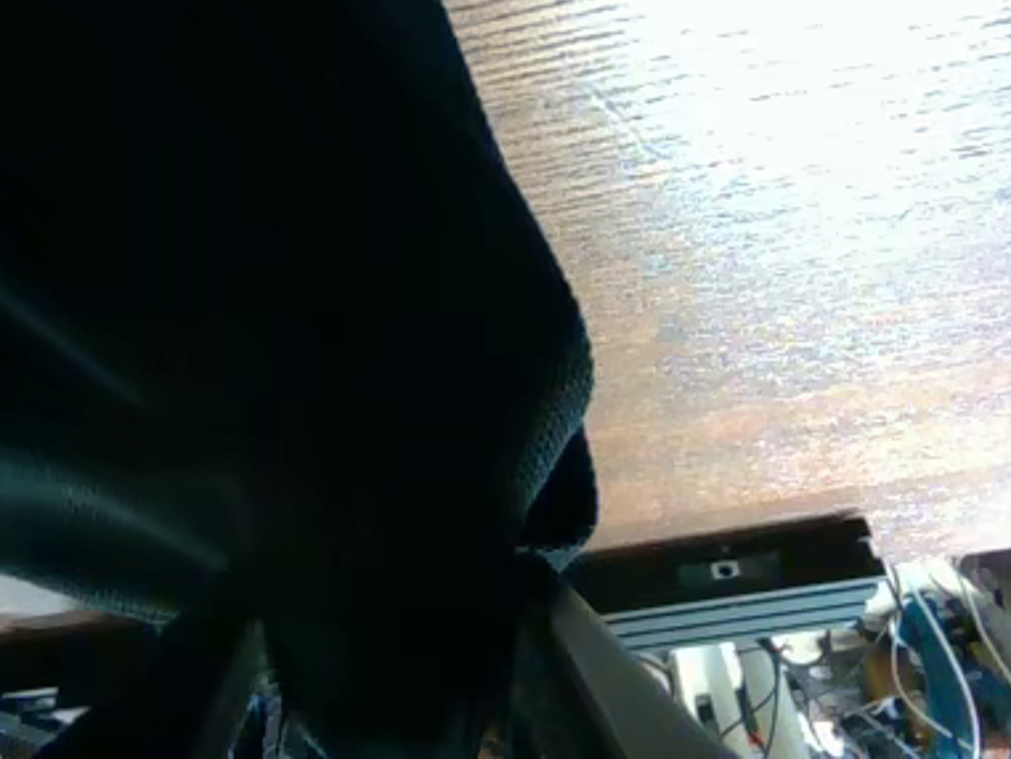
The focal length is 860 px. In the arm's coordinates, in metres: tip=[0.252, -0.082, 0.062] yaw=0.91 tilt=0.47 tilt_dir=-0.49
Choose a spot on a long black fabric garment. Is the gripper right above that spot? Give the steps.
Long black fabric garment: at (59, 290)
Where the gripper would land: (353, 141)
Gap right in the picture ≈ -0.049 m
Gap up in the picture ≈ -0.012 m
Picture right, in the arm's axes = (cos(yaw), sin(yaw)) = (cos(0.91), sin(0.91)) = (0.614, 0.790)
Picture up, in the arm's axes = (-sin(yaw), cos(yaw)) = (-0.790, 0.614)
Move = gap right × picture right + gap up × picture up = -0.049 × (0.614, 0.790) + (-0.012) × (-0.790, 0.614) = (-0.021, -0.046) m
Target = tip + move = (0.252, -0.082) + (-0.021, -0.046) = (0.231, -0.128) m
Distance to move = √((-0.021)² + (-0.046)²) = 0.051 m
Lined up (within 0.02 m)? 0.051 ≥ 0.02, so no
